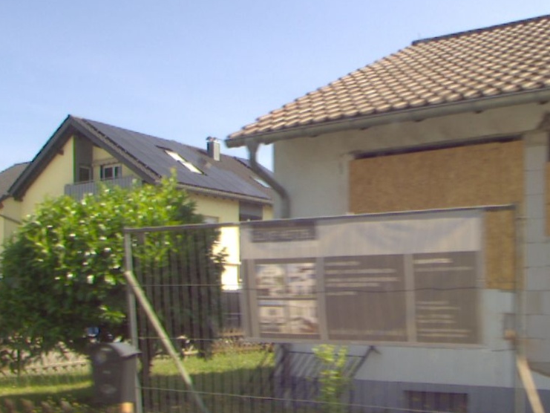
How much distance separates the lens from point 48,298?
8.20 metres

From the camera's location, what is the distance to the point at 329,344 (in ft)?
17.7

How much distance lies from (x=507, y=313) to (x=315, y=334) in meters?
3.27

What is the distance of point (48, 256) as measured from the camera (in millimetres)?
8325

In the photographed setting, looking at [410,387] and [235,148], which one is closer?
[410,387]

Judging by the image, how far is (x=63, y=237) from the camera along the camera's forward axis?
8.32 meters

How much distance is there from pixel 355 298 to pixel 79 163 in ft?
120

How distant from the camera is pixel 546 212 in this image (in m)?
7.68

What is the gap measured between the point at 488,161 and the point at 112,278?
4331 millimetres

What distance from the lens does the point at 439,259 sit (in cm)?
488

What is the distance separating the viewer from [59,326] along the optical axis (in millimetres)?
8339

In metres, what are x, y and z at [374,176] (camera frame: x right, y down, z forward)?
(1.21, -0.35, 8.88)

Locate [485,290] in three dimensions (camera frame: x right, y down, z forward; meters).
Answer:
(1.39, 0.53, 4.70)

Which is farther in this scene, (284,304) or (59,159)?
(59,159)

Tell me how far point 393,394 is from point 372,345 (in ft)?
11.6

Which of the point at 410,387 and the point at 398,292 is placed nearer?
the point at 398,292

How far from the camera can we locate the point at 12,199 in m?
41.9

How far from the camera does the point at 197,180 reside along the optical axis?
124ft

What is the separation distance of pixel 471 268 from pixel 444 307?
1.08 ft

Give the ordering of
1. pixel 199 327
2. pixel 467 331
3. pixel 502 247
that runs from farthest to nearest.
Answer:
pixel 199 327
pixel 502 247
pixel 467 331

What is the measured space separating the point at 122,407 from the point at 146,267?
152 inches

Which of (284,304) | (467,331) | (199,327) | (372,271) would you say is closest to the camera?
(467,331)

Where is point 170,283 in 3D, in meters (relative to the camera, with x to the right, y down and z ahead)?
(-1.21, 0.87, 8.60)
